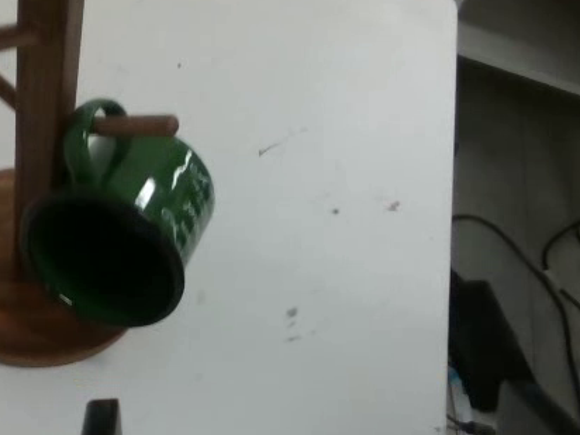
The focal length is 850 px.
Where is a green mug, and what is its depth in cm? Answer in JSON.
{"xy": [111, 240], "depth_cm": 49.2}
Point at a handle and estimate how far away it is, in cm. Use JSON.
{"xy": [76, 141], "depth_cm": 41.5}
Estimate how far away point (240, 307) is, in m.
0.568
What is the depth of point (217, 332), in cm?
55.4
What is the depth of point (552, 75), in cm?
140.1
